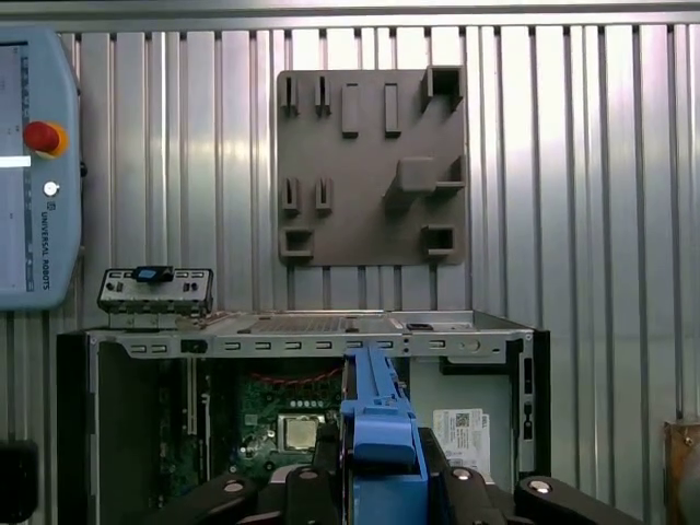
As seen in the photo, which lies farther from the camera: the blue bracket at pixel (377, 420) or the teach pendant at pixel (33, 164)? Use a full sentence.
Comparing the blue bracket at pixel (377, 420) with the teach pendant at pixel (33, 164), the object at greater depth is the teach pendant.
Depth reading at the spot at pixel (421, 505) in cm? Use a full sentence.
Along the camera's viewing axis, the spot at pixel (421, 505) is 11.5 cm out.
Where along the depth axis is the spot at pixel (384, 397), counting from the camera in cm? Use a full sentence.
From the look of it, the spot at pixel (384, 397) is 15.9 cm from the camera.
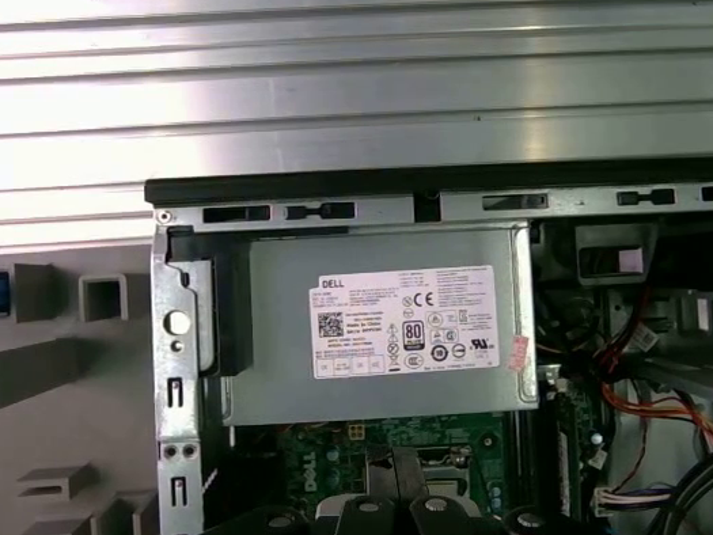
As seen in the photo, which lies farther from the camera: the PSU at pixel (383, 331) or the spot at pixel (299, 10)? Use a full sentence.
Comparing the PSU at pixel (383, 331) with the spot at pixel (299, 10), the object at greater depth is the spot at pixel (299, 10).
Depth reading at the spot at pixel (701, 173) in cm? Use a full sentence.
Along the camera's viewing axis, the spot at pixel (701, 173) is 21.6 cm out.
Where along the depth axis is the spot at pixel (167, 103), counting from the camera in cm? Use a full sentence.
From the look of it, the spot at pixel (167, 103) is 38.3 cm from the camera.
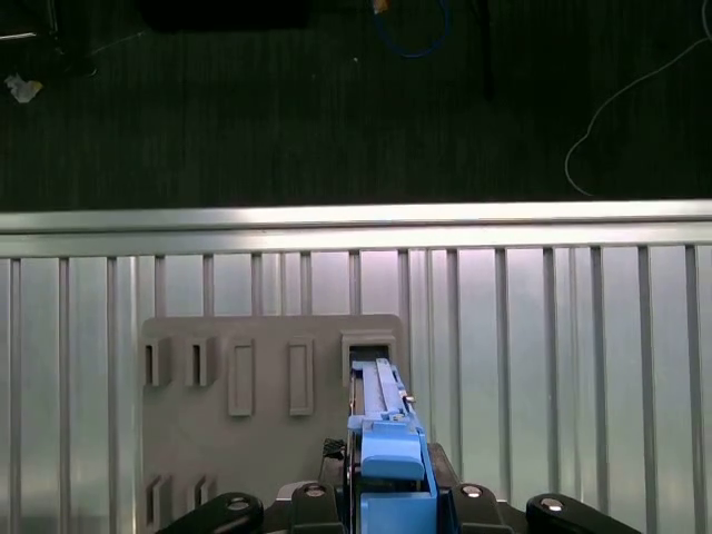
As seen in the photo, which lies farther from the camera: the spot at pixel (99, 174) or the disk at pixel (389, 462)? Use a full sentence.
Comparing the spot at pixel (99, 174) with the disk at pixel (389, 462), the object at greater depth is the spot at pixel (99, 174).
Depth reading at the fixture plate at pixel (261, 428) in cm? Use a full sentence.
Along the camera's viewing axis, the fixture plate at pixel (261, 428) is 34.7 cm out.
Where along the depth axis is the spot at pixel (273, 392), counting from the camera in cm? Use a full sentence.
From the look of it, the spot at pixel (273, 392) is 34.7 cm from the camera.
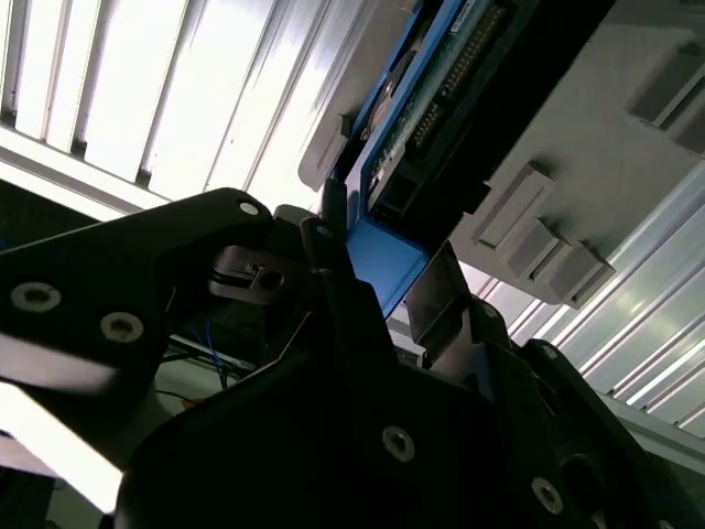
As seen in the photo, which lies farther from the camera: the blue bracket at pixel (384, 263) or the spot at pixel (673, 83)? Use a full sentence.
Comparing the blue bracket at pixel (384, 263) with the spot at pixel (673, 83), the object at greater depth is the spot at pixel (673, 83).
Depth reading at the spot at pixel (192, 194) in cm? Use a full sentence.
Along the camera's viewing axis, the spot at pixel (192, 194) is 27.7 cm out.
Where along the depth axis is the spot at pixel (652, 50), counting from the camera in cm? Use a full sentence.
From the look of it, the spot at pixel (652, 50) is 22.4 cm from the camera.
